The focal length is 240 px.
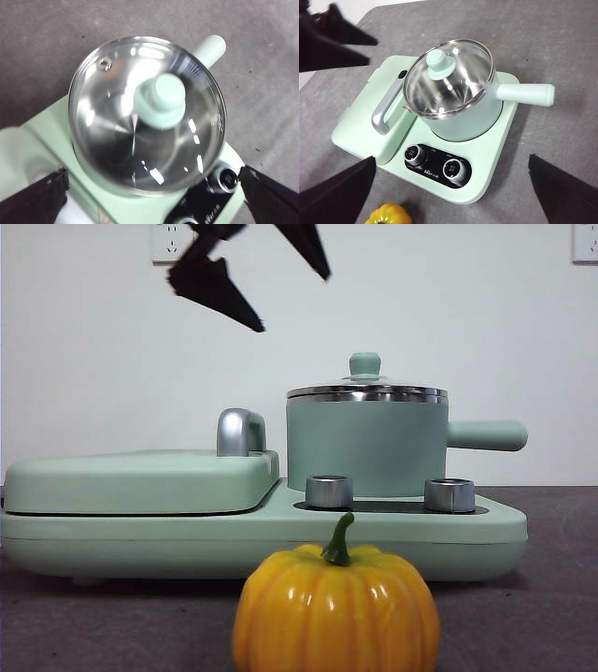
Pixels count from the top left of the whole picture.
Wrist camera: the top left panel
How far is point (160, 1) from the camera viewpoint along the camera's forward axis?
472 mm

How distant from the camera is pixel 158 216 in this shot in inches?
10.84

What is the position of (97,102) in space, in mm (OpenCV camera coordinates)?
(-47, -9, 217)

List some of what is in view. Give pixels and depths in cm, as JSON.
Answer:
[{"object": "lid", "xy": [147, 112], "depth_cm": 20.0}]

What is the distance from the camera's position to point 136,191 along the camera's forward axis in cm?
19.5

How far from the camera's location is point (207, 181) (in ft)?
1.002

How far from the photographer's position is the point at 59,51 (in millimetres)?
376

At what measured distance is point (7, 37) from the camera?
361 millimetres

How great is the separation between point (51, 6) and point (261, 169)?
44.6 centimetres

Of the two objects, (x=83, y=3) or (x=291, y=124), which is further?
(x=291, y=124)

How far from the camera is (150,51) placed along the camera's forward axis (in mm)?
244

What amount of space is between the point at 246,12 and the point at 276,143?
0.297 meters

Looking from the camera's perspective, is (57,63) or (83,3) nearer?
(57,63)

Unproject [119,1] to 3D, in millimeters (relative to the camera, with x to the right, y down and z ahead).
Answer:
(-55, -203, 444)

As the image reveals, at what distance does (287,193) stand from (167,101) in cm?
11.4

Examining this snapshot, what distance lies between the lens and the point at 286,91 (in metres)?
0.480

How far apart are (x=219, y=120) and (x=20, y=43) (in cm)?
31.2

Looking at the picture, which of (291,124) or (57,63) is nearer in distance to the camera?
(57,63)
